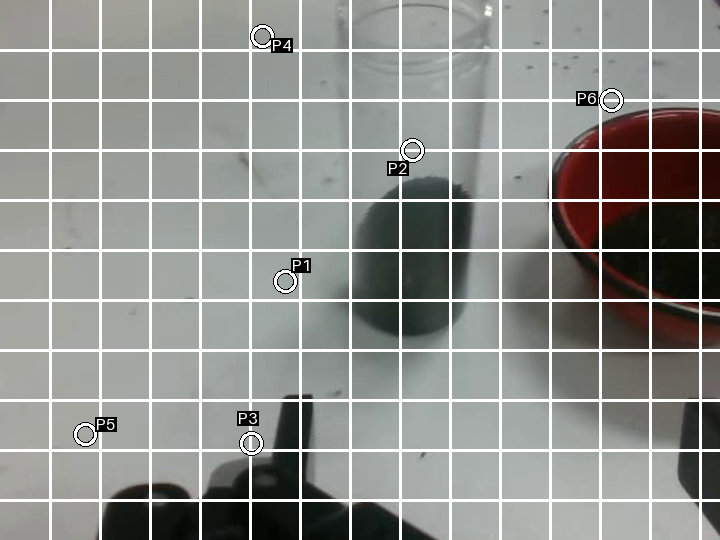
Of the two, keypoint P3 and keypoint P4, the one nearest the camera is keypoint P3.
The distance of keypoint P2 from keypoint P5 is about 8.5 inches.
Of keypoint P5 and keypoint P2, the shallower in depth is keypoint P2.
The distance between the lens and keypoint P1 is 18.6 inches.
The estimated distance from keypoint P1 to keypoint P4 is 10.3 inches.
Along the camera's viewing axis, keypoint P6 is 22.5 inches out.
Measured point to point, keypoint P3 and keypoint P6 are 13.7 inches apart.
